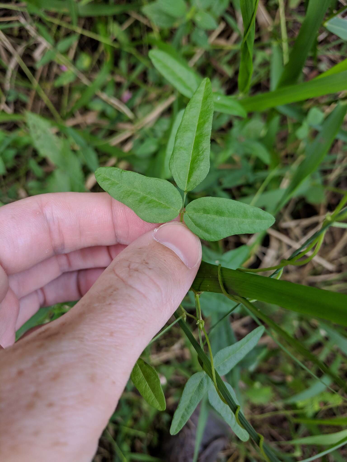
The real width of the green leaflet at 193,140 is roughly 0.013m.
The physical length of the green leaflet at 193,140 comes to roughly 0.042m.
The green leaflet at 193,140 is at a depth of 0.154m.
